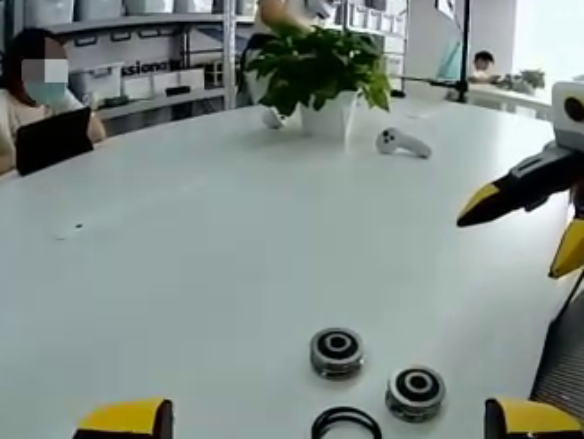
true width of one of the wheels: 4.1 cm
